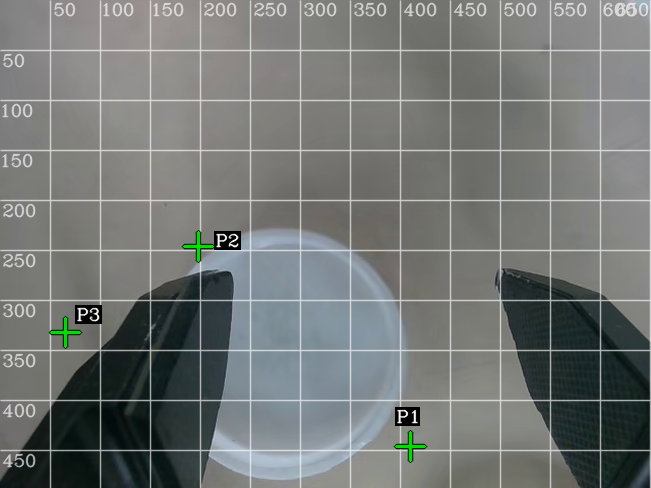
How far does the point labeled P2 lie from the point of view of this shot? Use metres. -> 0.119 m.
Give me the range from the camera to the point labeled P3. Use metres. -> The camera is 0.115 m from the point labeled P3.
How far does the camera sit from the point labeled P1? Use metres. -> Around 0.103 m.
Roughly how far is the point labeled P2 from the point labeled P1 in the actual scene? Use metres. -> Estimated: 0.081 m.
